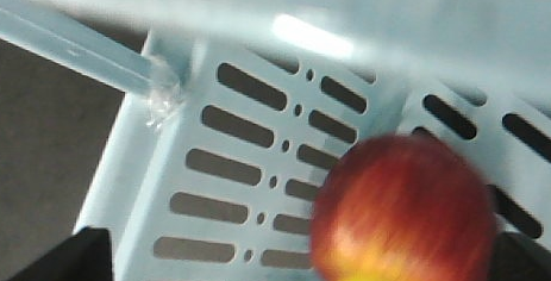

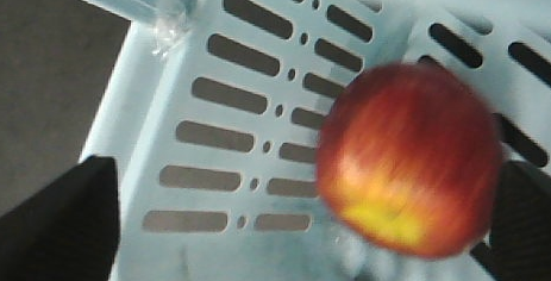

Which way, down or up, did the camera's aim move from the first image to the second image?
down
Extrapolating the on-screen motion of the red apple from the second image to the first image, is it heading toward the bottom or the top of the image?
the bottom
